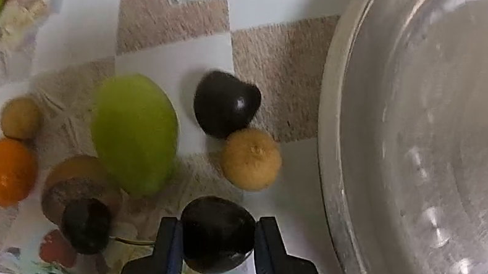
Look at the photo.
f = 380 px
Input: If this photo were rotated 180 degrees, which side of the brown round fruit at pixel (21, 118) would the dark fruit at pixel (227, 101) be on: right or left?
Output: Left
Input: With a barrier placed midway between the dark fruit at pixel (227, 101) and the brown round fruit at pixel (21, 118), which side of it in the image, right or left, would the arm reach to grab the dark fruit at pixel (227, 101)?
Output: Right
